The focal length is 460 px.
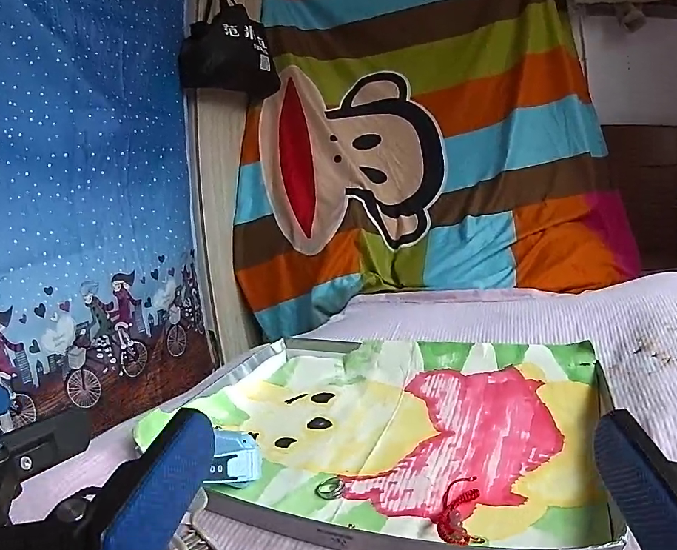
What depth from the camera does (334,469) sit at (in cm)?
33.1

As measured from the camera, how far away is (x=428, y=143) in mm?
1559

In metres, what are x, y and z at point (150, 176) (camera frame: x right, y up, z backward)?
(-0.520, 0.266, -1.154)

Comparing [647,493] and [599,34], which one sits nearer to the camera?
[647,493]

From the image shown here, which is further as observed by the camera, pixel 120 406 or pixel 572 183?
pixel 572 183

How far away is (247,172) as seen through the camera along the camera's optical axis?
157.9 cm

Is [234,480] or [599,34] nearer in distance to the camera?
[234,480]

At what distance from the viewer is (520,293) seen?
112.5 centimetres

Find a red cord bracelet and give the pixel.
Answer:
(452,518)

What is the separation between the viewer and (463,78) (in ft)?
5.01

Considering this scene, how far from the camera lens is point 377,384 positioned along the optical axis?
0.45 meters

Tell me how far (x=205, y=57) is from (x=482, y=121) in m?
0.96

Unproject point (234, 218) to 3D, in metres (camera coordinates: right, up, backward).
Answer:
(-0.369, 0.200, -1.577)

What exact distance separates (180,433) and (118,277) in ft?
3.51

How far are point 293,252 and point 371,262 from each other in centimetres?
26.1

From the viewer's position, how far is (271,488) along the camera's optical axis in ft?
1.03

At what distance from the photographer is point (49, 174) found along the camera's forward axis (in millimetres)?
862

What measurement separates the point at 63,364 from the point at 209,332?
632 millimetres
